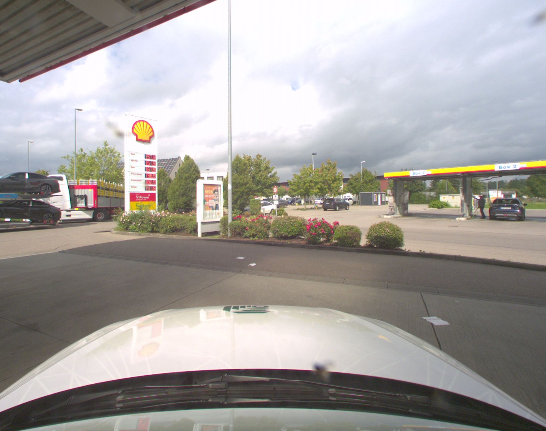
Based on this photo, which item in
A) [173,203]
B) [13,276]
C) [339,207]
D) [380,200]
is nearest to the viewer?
[13,276]

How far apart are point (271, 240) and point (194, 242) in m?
3.01

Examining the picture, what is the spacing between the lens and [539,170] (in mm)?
20642

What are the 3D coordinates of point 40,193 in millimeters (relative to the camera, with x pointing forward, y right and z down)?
(16530, -15239, -1373)

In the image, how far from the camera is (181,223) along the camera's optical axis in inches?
534

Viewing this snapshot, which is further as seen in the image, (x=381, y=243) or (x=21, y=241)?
(x=21, y=241)

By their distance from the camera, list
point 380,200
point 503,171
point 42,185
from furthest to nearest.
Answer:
point 380,200, point 503,171, point 42,185

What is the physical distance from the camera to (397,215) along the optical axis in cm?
2503

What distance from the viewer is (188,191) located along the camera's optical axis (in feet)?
103

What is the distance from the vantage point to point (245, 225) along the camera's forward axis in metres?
11.8

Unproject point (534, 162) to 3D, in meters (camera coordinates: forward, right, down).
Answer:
(18.55, 15.57, -3.19)

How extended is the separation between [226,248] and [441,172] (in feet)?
61.6

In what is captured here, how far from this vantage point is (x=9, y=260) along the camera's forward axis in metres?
7.43

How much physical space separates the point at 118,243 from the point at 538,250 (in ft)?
48.5

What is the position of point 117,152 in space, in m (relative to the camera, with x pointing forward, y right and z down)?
(57.82, -34.78, -13.78)

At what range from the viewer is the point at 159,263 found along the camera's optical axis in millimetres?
7327

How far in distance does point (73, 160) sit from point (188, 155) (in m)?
47.3

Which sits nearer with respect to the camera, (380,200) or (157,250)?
(157,250)

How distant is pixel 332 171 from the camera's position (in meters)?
43.5

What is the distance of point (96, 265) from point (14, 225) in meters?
13.8

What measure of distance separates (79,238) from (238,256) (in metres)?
9.70

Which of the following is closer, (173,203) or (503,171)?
(503,171)

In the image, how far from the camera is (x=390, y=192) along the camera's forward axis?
24.4 metres
